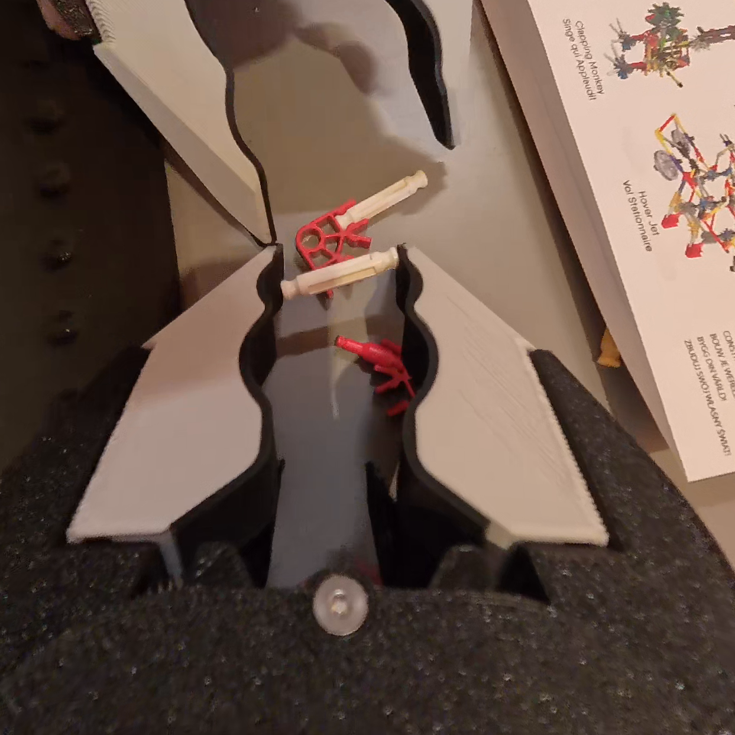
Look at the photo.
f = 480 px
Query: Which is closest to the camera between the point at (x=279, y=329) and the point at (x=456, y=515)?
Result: point at (x=456, y=515)
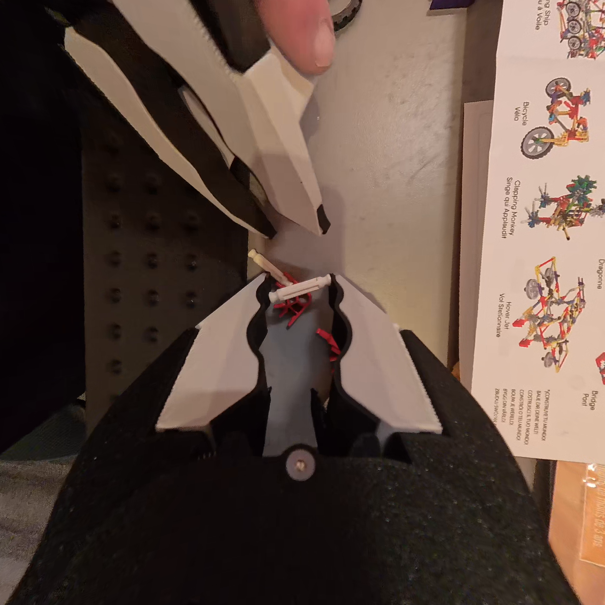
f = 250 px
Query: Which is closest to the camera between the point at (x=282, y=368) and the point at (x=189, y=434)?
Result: point at (x=189, y=434)
